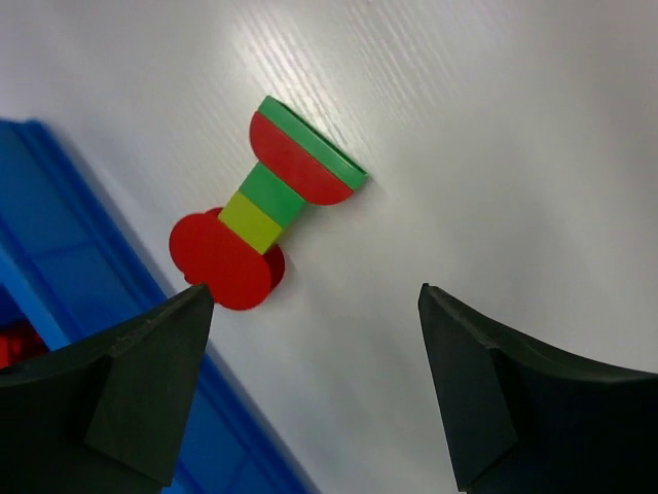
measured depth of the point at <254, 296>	8.6in
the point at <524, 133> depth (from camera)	8.3in
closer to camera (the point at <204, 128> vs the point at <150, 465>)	the point at <150, 465>
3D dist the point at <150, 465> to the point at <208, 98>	7.6in
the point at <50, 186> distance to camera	8.9in
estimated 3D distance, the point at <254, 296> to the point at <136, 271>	3.4in
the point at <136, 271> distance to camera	9.8in
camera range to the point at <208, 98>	9.1in
